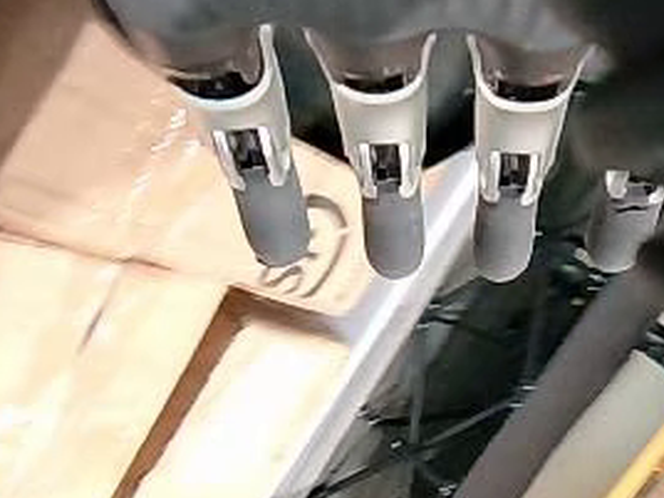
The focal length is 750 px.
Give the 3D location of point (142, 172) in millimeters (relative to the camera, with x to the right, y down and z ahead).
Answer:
(-85, -33, 383)

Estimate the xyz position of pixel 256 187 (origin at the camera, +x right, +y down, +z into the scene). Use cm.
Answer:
(-1.6, -1.3, 17.7)

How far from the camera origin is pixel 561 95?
0.437 feet

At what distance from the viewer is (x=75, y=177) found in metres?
0.36

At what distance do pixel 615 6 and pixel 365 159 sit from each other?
0.10 meters

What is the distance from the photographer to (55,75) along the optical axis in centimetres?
32.3

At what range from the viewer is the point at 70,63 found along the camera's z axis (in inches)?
12.73

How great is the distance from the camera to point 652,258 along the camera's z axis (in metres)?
0.07

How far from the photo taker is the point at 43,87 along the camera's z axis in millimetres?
324

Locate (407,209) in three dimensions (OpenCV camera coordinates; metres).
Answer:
(0.019, -0.009, 0.189)

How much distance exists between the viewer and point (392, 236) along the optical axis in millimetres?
199

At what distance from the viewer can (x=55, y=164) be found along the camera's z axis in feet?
1.14

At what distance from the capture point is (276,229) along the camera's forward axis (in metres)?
0.19
